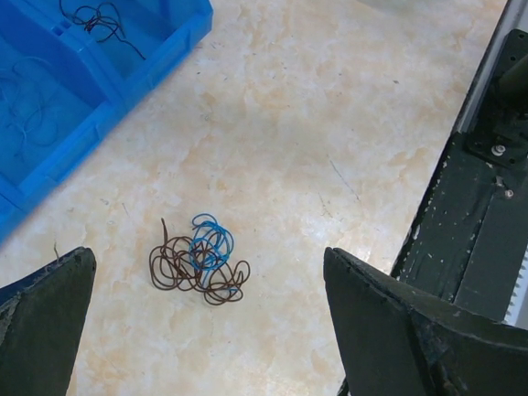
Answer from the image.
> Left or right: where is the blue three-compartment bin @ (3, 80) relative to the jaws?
Left
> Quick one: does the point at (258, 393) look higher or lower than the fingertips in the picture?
Lower
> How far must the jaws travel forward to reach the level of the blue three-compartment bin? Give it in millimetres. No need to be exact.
~341 mm
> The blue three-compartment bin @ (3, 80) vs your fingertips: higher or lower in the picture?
Higher
